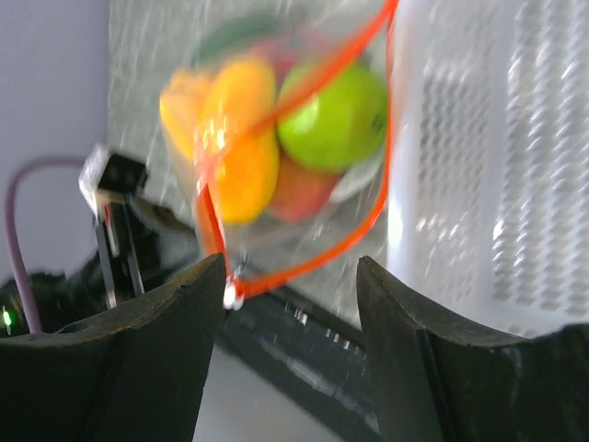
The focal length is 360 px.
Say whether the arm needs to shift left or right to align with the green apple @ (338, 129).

right

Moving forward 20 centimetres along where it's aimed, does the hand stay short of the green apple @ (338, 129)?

nope

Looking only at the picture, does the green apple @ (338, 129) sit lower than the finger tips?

nope

